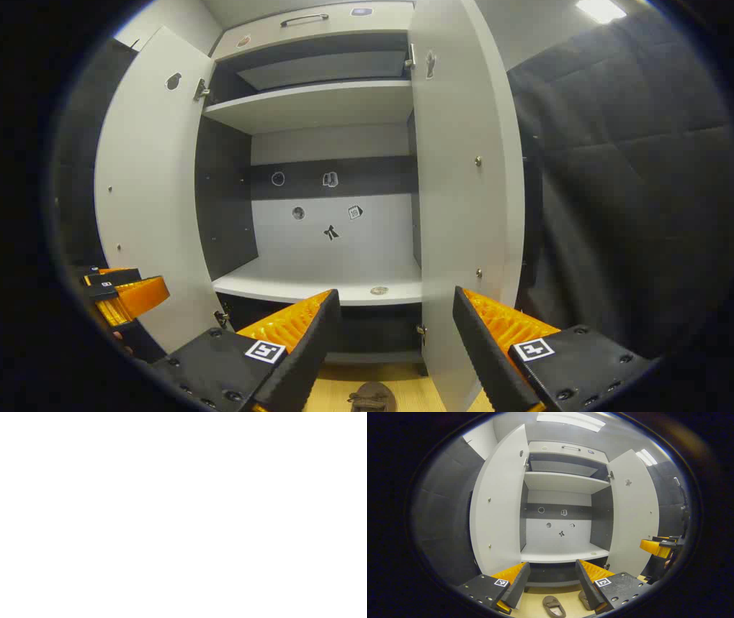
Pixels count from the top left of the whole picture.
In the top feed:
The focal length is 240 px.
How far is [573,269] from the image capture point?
0.569m

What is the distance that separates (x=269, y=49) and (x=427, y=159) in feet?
1.578

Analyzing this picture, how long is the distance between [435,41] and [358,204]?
52.7 centimetres

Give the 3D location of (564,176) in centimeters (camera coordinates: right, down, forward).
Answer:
(74.5, -11.9, 62.2)

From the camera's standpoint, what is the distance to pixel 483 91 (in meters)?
0.115

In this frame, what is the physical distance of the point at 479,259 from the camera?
0.478 feet

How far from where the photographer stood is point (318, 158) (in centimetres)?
65.4

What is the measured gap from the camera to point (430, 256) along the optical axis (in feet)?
0.994

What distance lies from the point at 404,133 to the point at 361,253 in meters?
0.422

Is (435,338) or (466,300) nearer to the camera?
(466,300)

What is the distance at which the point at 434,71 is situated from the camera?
211 millimetres

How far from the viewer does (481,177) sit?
0.139 meters

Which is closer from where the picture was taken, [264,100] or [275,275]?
[264,100]

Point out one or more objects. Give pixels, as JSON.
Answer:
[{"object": "floor", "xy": [430, 403]}]

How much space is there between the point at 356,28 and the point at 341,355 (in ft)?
2.673

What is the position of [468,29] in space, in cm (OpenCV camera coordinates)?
(6.9, -15.0, 10.8)

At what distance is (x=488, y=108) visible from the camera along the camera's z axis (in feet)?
0.371

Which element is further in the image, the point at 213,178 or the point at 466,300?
the point at 213,178
